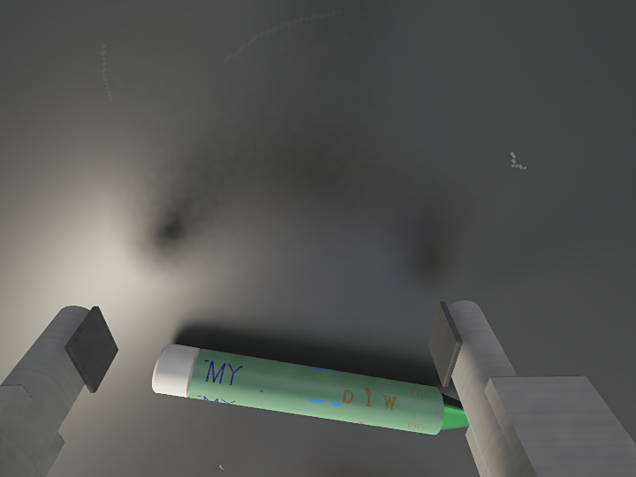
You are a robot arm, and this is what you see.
Which of the spot at pixel (x=416, y=136) or the spot at pixel (x=368, y=337) is the shorter distance from the camera? Answer: Comparing the spot at pixel (x=416, y=136) with the spot at pixel (x=368, y=337), the nearer to the camera is the spot at pixel (x=416, y=136).
Calculate the distance from the spot at pixel (x=176, y=237) to the marker at (x=305, y=390). Answer: The distance from the spot at pixel (x=176, y=237) to the marker at (x=305, y=390) is 0.071m.
Which lies at the greater depth: the spot at pixel (x=109, y=214) or the marker at (x=305, y=390)? Answer: Out of the spot at pixel (x=109, y=214) and the marker at (x=305, y=390), the one further from the camera is the marker at (x=305, y=390).
